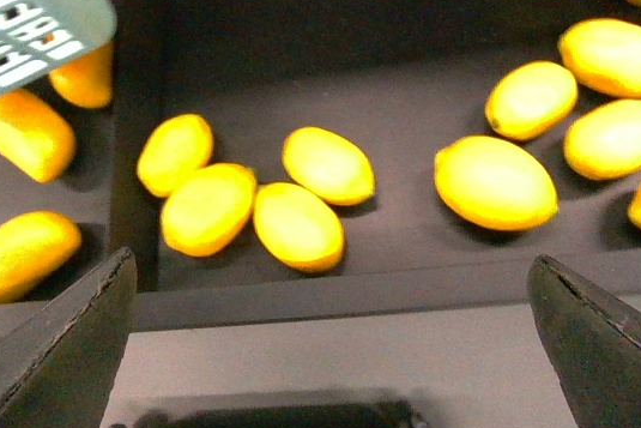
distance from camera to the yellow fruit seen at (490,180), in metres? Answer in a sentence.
The yellow fruit seen at (490,180) has a depth from the camera of 0.344 m.
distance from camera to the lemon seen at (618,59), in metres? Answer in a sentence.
The lemon seen at (618,59) has a depth from the camera of 0.370 m.
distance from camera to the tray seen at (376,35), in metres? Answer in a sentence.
The tray seen at (376,35) has a depth from the camera of 0.473 m.
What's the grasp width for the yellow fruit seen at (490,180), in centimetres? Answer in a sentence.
Measured across, the yellow fruit seen at (490,180) comes to 8.3 cm.
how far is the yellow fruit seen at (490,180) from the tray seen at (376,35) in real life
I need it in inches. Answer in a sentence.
distance from the tray seen at (376,35) to the yellow fruit seen at (490,180) is roughly 7.8 in
